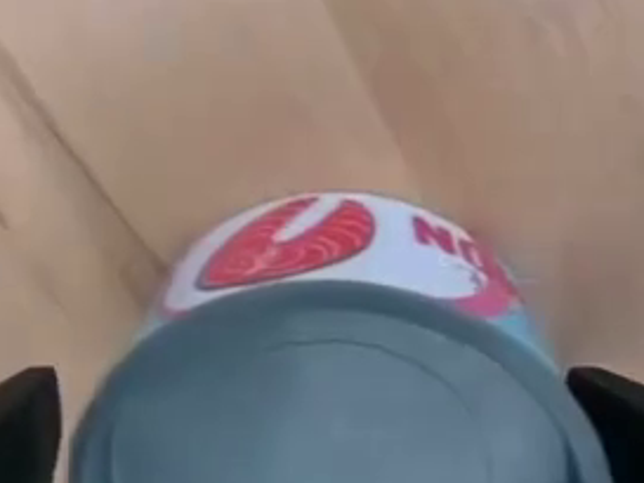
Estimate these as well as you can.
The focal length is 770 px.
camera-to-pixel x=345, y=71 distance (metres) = 0.098
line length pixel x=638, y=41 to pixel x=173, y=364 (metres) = 0.067
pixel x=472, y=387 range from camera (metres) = 0.090
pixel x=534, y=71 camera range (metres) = 0.098
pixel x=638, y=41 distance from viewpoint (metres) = 0.096
